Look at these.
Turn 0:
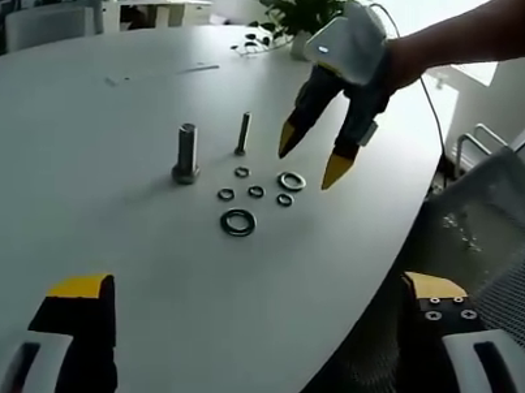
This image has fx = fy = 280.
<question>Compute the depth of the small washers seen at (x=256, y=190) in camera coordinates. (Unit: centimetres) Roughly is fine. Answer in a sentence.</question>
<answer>Its depth is about 32 cm.</answer>
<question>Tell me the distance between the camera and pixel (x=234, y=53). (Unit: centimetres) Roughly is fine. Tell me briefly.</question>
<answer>Approximately 80 cm.</answer>
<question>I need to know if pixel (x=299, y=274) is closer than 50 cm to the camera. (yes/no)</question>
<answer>yes</answer>
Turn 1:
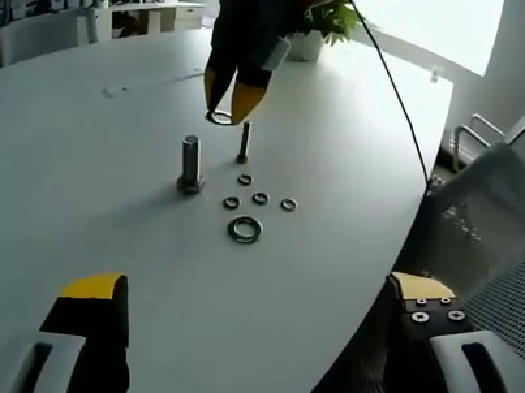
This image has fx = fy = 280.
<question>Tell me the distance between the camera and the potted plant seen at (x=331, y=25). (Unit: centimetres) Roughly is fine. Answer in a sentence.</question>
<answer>The depth is 78 cm.</answer>
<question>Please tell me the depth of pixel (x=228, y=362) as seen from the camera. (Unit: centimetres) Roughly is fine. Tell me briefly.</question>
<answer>Somewhere near 18 cm.</answer>
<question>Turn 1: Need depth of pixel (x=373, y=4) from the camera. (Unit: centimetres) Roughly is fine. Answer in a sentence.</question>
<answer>It's roughly 188 cm from the lens.</answer>
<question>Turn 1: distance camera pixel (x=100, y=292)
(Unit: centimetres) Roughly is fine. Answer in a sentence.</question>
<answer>The camera is 9 cm from pixel (x=100, y=292).</answer>
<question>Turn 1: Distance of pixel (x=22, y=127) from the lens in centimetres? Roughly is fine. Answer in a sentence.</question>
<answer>That's 34 cm.</answer>
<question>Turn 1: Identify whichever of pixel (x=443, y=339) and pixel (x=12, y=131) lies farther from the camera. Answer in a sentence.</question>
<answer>Pixel (x=12, y=131) lies farther out.</answer>
